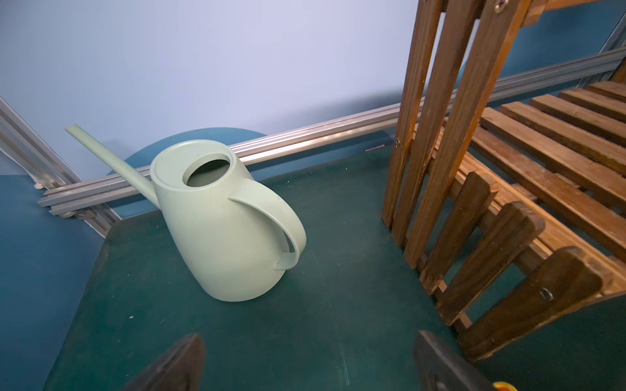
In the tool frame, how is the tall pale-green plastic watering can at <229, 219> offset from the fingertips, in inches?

3.1 in to the left; 0.8 in down; 4.9 in forward

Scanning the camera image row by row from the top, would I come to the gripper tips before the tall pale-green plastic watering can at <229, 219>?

nope

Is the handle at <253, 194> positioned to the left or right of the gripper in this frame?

left

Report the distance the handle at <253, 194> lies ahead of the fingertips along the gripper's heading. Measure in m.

0.129 m

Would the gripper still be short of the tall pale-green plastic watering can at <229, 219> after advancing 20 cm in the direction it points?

nope

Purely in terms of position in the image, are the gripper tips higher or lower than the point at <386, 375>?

higher

